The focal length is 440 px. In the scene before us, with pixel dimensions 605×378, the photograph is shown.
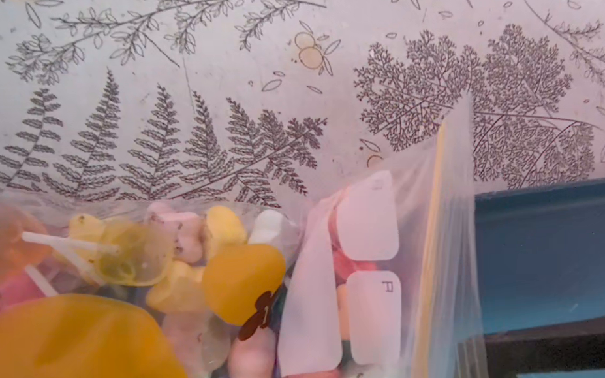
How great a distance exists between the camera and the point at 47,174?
0.619 feet

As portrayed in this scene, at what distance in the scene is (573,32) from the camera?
22.3cm

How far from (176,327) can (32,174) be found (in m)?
0.09

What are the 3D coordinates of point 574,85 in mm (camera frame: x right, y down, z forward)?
(146, -54, 216)

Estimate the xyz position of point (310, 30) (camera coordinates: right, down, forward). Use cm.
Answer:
(0.6, -6.6, 21.1)

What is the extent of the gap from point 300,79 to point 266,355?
11.6 cm

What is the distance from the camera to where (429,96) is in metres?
0.21

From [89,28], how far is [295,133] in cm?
8.4

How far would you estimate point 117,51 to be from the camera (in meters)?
0.20

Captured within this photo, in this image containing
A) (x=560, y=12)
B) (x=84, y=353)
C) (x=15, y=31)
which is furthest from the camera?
(x=560, y=12)

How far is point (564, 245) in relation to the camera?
19.0 centimetres

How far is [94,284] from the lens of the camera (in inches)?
5.77

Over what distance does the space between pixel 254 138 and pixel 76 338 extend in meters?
0.09

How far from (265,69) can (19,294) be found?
0.376 ft

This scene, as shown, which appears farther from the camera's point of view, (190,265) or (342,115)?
(342,115)

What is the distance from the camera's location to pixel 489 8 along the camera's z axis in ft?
0.73

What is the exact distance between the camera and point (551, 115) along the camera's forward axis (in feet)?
0.69

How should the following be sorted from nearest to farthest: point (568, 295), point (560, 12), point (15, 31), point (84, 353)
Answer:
point (84, 353) → point (568, 295) → point (15, 31) → point (560, 12)

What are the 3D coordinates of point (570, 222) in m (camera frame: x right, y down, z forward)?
(0.133, 0.015, 0.194)

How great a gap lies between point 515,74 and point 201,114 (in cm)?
15.1

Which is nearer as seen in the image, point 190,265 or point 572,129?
point 190,265

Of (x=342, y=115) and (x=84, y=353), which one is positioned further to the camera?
(x=342, y=115)

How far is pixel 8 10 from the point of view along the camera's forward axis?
0.20 m
